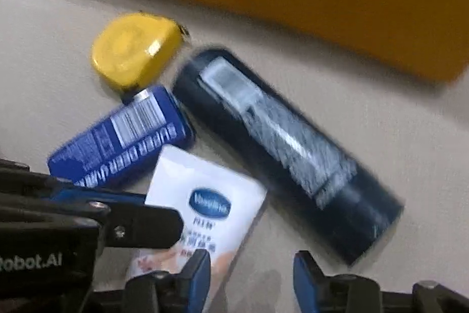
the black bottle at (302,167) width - 3.5 cm
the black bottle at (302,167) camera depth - 15.9 cm
